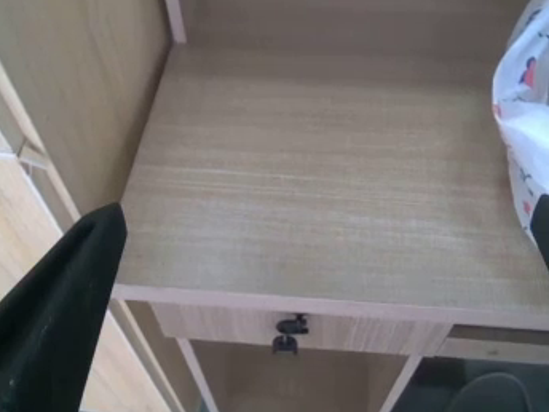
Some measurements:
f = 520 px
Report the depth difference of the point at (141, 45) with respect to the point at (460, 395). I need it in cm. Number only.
-50.2
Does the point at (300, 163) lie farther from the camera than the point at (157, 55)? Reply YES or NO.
NO
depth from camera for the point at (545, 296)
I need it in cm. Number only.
42.5
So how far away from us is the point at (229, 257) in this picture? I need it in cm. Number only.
44.6
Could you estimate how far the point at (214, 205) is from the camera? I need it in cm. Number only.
48.0
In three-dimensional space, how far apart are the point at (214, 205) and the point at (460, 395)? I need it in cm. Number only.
82.3
